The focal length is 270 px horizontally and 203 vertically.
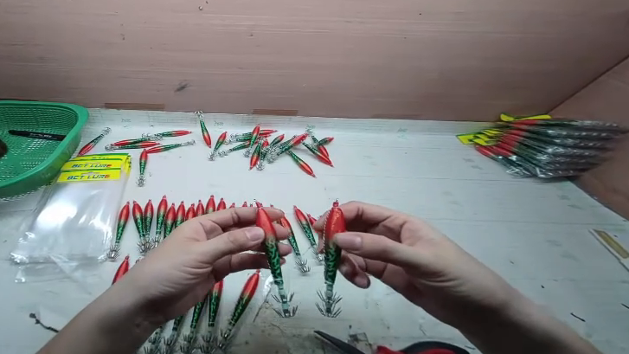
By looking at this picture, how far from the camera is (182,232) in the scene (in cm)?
22.3

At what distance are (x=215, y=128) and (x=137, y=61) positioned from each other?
0.786ft

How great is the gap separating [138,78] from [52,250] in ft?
1.236

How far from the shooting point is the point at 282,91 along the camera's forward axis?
0.497m

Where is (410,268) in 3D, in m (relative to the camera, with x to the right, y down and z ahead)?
(0.057, 0.076, 0.231)

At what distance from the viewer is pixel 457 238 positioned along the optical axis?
521mm

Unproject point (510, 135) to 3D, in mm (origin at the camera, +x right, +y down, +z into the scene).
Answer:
(370, -123, 680)

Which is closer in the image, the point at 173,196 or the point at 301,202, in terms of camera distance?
the point at 173,196

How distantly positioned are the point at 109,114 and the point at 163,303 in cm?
50.0

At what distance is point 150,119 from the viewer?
1.631ft

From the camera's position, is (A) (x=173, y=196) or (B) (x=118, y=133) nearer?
(A) (x=173, y=196)

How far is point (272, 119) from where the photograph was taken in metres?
0.564

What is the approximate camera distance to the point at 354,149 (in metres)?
0.618

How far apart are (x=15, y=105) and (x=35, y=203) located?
26.8cm

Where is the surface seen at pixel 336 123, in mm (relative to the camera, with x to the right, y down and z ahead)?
(49, -155, 620)

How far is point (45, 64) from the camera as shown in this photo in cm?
31.6

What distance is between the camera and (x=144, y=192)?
415mm

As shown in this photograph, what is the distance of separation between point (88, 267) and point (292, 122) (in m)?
0.475

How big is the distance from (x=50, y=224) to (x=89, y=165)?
13.7 centimetres

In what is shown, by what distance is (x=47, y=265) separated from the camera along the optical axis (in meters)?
0.301
